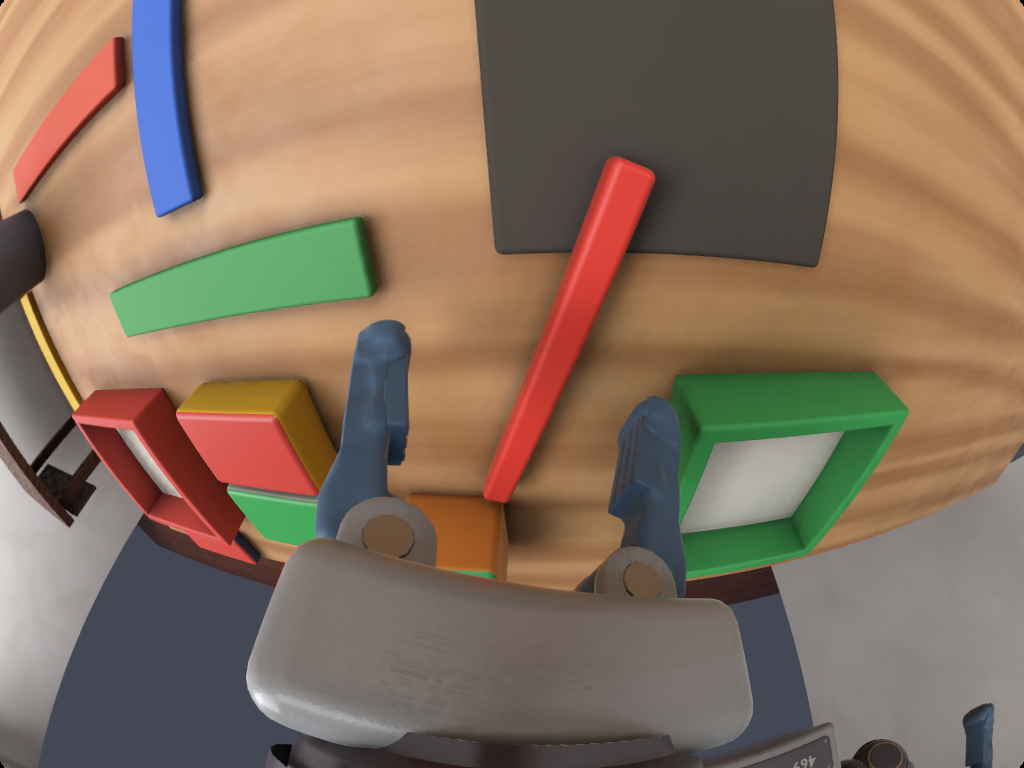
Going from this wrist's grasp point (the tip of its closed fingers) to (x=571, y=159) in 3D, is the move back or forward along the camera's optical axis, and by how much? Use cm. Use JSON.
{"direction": "back", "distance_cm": 1.9}

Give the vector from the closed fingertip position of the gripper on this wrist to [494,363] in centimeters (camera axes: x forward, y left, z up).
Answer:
(3.1, 1.1, 0.9)

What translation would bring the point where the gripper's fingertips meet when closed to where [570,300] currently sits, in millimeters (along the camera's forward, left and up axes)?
(-5, -15, 27)

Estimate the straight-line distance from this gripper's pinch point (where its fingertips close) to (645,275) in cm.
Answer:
5.9

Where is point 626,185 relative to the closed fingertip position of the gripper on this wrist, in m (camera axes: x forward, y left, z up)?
(-0.028, -0.029, 0.056)

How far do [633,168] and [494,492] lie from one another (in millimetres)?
149

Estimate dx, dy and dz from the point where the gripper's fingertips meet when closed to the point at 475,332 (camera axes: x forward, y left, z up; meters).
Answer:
(0.023, 0.018, 0.020)

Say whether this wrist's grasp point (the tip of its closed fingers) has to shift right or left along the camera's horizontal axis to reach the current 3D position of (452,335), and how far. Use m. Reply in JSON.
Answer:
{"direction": "left", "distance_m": 0.027}

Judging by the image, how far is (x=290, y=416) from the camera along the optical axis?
0.150 metres

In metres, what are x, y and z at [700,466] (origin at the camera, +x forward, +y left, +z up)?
(0.135, -0.073, -0.032)

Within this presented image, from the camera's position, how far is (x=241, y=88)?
0.086m

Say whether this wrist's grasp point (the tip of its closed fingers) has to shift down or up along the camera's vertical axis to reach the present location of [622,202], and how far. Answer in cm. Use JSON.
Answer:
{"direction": "up", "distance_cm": 5.2}

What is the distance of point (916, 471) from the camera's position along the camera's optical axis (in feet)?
0.630

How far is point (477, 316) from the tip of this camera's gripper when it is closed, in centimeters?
3.6

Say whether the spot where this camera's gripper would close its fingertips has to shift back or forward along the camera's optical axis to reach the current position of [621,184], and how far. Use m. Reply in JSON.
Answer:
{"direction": "back", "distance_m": 0.028}

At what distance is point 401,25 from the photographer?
3.13 inches

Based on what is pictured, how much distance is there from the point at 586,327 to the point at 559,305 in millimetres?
12

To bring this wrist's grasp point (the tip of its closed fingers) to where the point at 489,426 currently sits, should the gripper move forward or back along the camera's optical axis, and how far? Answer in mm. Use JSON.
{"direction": "forward", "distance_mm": 51}

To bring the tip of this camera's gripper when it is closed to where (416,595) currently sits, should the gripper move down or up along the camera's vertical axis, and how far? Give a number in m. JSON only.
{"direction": "down", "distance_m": 0.026}
